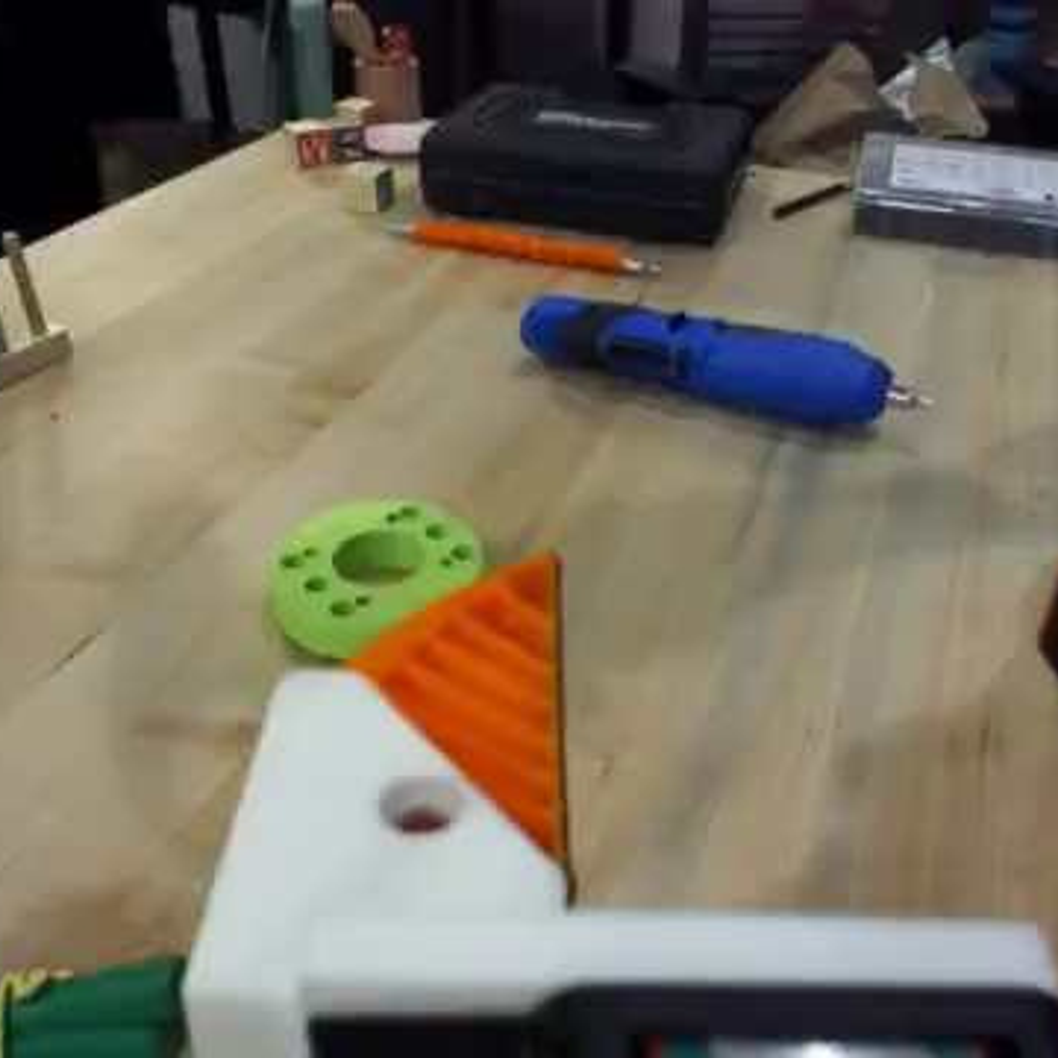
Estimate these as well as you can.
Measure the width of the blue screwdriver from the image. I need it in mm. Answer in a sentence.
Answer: To grasp the blue screwdriver, the gripper must open about 43mm.
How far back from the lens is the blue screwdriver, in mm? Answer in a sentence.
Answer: The camera is separated from the blue screwdriver by 551mm.
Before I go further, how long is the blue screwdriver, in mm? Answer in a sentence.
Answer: The longest side of the blue screwdriver is approximately 228mm.
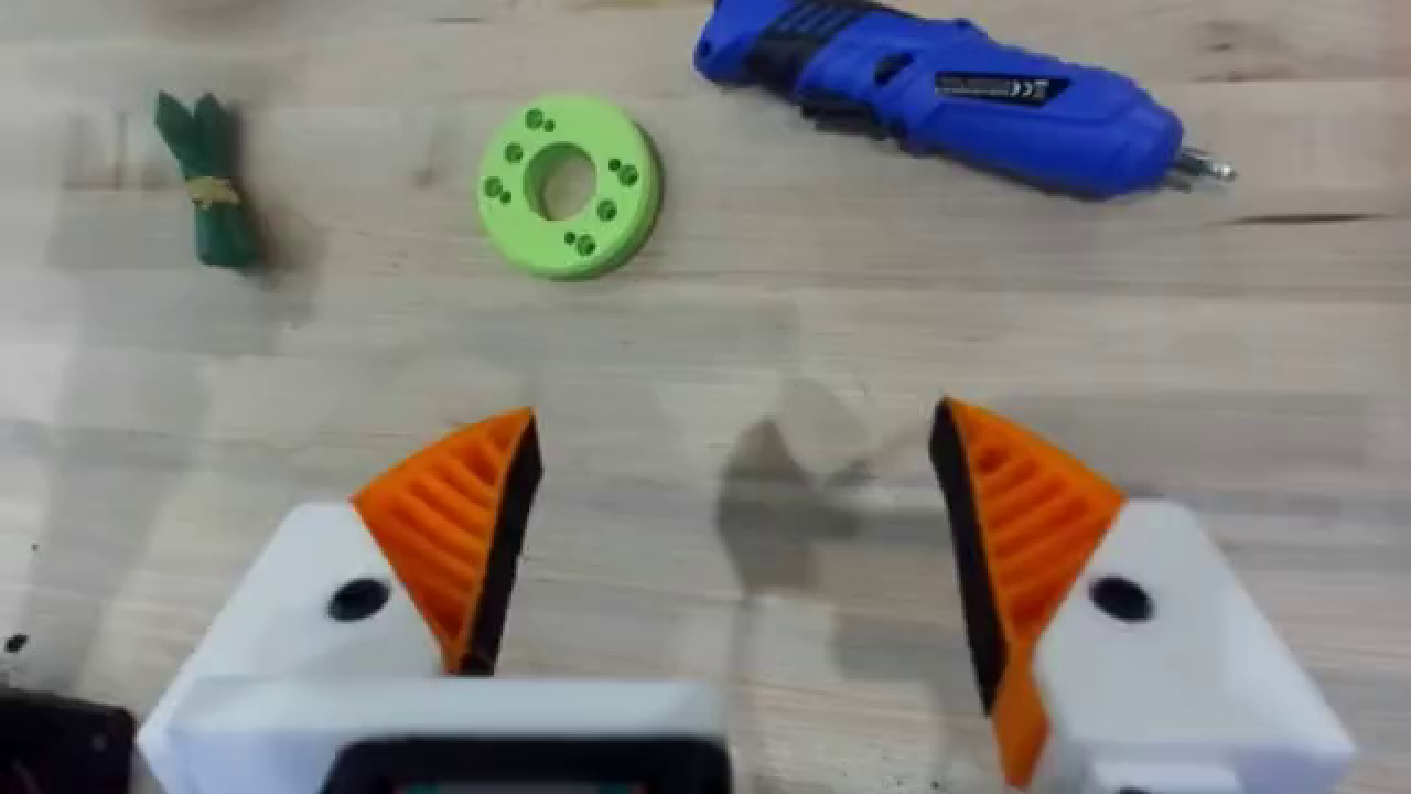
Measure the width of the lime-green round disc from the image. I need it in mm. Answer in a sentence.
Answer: To grasp the lime-green round disc, the gripper must open about 93mm.
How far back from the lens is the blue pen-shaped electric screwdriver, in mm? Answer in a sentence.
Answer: The camera is separated from the blue pen-shaped electric screwdriver by 330mm.
